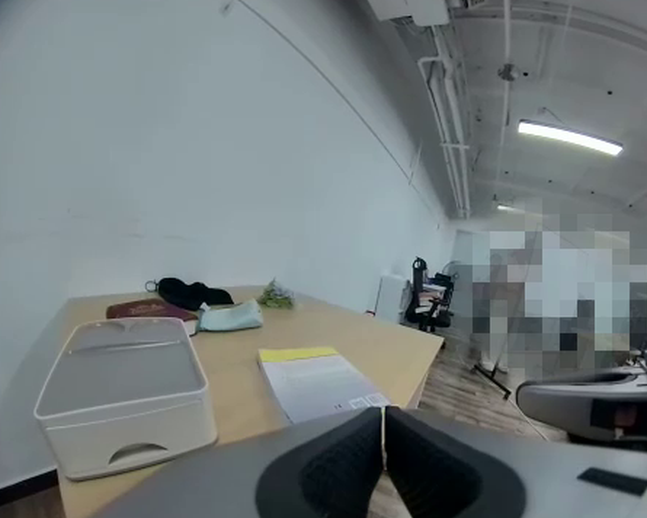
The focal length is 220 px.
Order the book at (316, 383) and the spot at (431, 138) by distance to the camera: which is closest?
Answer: book at (316, 383)
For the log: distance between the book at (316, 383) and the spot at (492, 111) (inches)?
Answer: 167.9
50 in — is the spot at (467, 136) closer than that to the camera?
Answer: No
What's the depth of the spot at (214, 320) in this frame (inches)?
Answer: 22.9
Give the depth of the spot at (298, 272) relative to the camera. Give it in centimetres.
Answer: 152.2
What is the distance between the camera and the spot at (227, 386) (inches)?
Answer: 13.5
